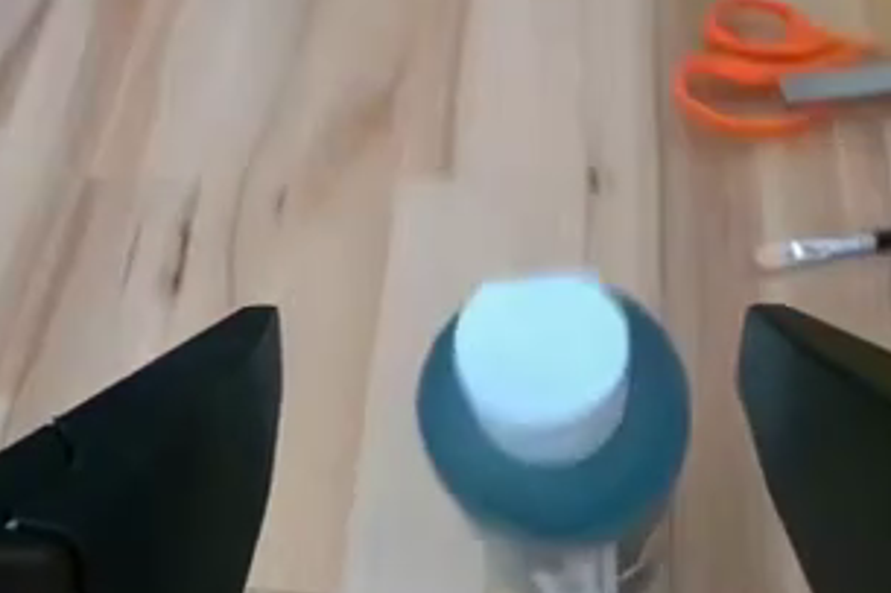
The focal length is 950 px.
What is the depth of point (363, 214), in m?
0.357
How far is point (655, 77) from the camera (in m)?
0.367
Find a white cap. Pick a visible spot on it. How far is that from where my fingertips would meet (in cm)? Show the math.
Where the fingertips would meet: at (528, 353), depth ≈ 11.0 cm
White cap: at (541, 328), depth ≈ 15.1 cm
Ahead = object depth − fingertip depth = 15.1 − 11.0 = 4.1 cm
Right of the fingertips ≈ 0.6 cm
Down from the fingertips ≈ 0.3 cm
Distance = √(ahead² + right² + down²) = √(4.1² + 0.6² + 0.3²) = 4.2 cm
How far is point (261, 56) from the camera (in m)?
0.406
